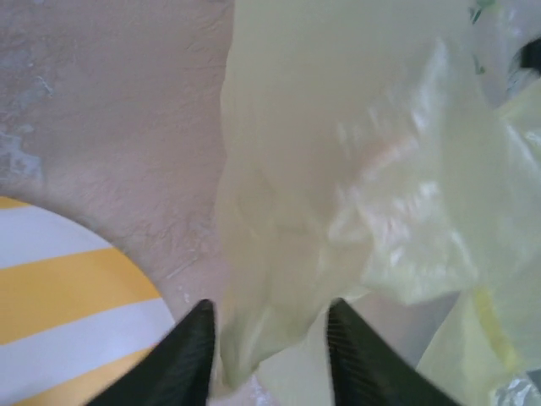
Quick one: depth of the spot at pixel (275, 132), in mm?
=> 274 mm
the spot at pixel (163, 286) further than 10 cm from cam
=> yes
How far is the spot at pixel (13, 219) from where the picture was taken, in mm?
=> 155 mm
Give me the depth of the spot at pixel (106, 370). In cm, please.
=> 17.8 cm
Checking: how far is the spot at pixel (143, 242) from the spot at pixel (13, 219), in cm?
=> 6.7 cm
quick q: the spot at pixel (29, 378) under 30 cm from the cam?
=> yes
